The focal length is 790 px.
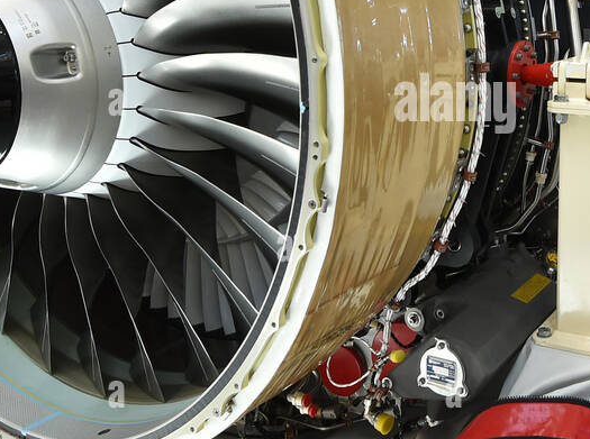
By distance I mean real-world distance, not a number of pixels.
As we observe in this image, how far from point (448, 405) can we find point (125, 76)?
3.08 ft

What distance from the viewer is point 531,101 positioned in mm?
1874

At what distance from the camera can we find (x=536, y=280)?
1.93 m

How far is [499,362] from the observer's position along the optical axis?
1618 millimetres

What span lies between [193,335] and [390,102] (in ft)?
2.19

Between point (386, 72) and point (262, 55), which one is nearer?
point (386, 72)

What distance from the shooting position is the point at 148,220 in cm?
169

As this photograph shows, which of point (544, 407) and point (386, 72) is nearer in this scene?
point (386, 72)

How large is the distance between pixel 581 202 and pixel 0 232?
1257 mm

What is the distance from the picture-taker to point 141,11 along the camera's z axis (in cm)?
155

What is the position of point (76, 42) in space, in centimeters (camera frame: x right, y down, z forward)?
(-35, -30, 140)

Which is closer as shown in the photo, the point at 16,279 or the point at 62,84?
the point at 62,84

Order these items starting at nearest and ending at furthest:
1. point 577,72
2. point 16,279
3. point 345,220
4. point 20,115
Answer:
point 345,220 → point 20,115 → point 577,72 → point 16,279

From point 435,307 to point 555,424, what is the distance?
38cm

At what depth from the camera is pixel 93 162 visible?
1470 mm

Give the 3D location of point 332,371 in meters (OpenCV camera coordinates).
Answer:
(0.09, 0.34, 1.82)

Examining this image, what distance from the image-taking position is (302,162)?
1.07 m

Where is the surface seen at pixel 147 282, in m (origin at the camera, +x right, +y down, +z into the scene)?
(-0.30, 0.13, 1.80)

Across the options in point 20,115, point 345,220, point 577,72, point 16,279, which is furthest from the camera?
point 16,279

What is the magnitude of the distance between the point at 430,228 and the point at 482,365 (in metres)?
0.34

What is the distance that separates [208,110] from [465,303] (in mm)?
701

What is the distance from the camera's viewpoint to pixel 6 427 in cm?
152

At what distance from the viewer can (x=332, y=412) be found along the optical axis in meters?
1.91
